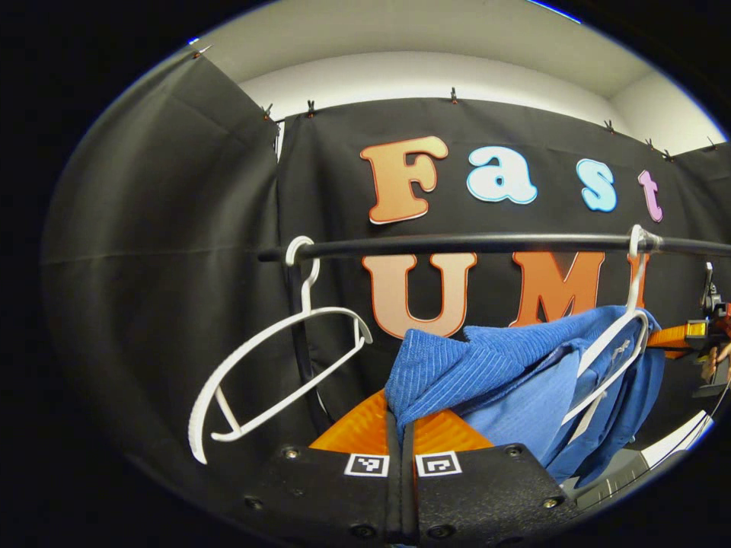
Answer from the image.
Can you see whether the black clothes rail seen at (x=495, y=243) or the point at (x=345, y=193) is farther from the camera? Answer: The point at (x=345, y=193)
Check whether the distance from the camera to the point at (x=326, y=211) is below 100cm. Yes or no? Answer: Yes
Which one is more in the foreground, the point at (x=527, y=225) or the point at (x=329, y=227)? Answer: The point at (x=527, y=225)
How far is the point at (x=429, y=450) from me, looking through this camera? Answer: Approximately 6.9cm
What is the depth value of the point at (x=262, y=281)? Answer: Approximately 65.8cm
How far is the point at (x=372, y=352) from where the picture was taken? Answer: Approximately 74.5cm
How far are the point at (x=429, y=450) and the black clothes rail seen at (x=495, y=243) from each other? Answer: Approximately 16.7cm
